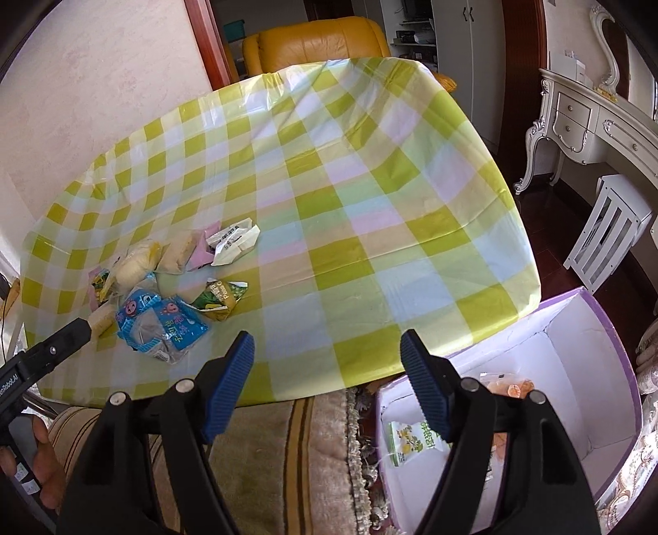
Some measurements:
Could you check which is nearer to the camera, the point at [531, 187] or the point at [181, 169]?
The point at [181, 169].
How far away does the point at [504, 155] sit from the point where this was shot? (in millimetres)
1191 millimeters.
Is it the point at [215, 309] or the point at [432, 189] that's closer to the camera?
The point at [215, 309].
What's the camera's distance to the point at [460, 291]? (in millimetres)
206 millimeters.
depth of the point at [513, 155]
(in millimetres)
1121 millimeters.
